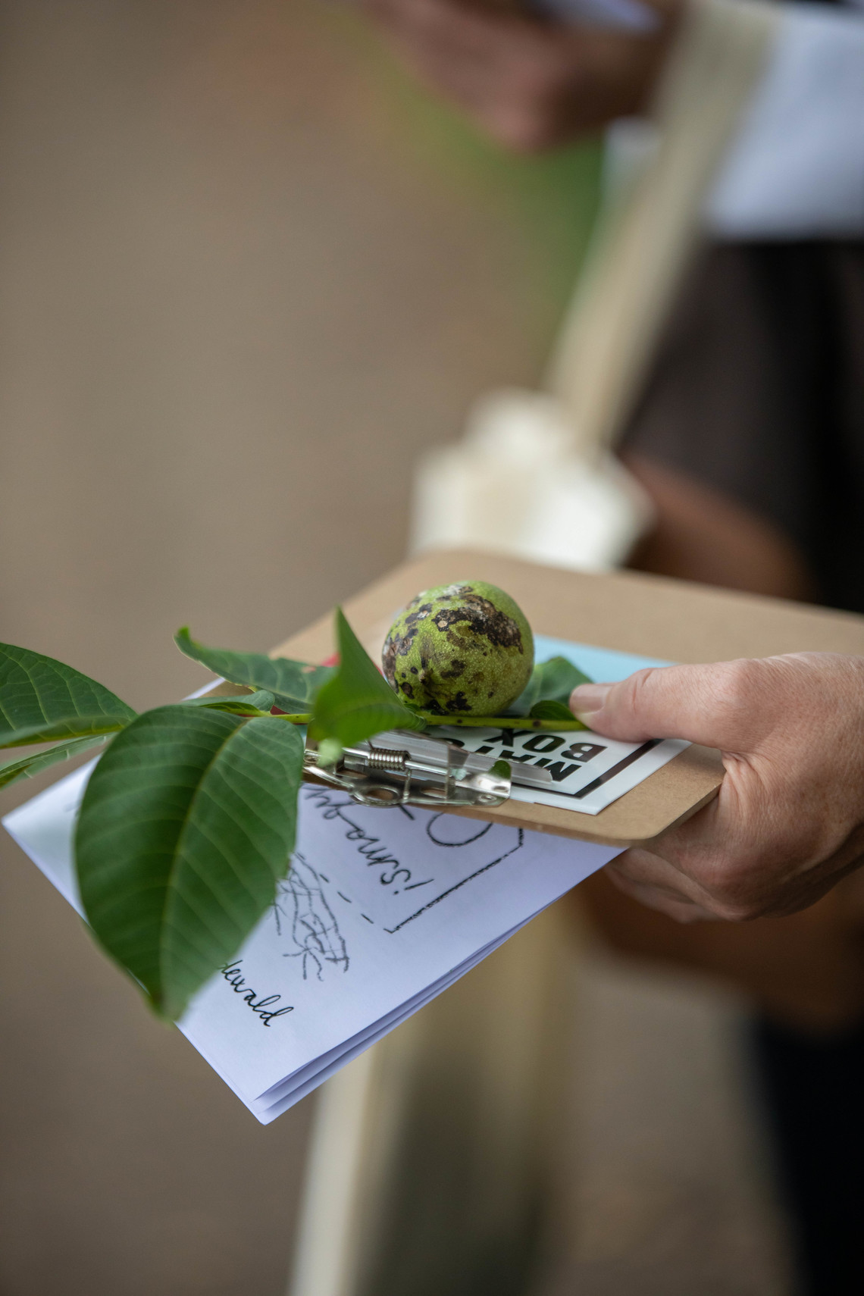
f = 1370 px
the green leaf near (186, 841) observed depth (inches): 14
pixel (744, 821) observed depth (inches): 18
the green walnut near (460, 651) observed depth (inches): 17
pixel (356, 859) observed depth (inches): 19
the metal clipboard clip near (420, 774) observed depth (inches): 17
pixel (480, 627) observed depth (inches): 17
